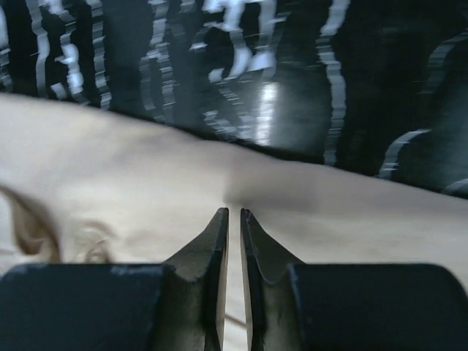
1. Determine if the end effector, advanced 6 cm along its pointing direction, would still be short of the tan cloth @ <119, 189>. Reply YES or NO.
NO
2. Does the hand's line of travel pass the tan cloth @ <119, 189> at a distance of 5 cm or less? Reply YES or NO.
NO
